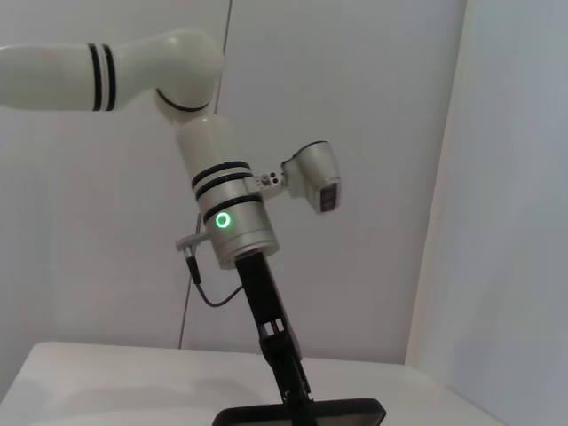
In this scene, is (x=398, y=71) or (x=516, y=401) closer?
(x=516, y=401)

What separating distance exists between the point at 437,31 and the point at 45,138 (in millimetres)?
584

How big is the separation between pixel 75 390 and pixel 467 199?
22.23 inches

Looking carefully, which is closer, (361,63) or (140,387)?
(140,387)

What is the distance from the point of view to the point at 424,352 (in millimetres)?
832

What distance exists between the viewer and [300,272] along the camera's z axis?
80.3 centimetres

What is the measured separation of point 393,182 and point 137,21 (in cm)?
43.2

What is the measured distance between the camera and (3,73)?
373 mm

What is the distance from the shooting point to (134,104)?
0.701m

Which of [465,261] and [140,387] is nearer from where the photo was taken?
[140,387]

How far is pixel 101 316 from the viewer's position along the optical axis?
28.21 inches

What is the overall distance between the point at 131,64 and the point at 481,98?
0.544 m

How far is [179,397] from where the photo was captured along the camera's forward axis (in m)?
0.584

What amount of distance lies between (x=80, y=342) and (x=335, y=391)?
0.338m

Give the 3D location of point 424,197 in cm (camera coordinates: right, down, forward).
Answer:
(21.4, -2.7, 85.7)

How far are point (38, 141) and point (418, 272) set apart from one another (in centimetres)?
58.3

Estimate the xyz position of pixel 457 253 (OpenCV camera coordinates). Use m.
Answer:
(0.244, 0.057, 0.789)

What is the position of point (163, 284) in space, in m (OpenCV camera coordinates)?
(-0.173, 0.096, 0.738)

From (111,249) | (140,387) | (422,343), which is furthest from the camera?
(422,343)

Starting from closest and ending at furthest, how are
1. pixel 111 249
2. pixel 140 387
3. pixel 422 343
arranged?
pixel 140 387
pixel 111 249
pixel 422 343

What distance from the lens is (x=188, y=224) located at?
0.739 meters

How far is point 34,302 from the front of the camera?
68.8cm

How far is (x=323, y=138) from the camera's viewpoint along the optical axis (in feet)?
2.600
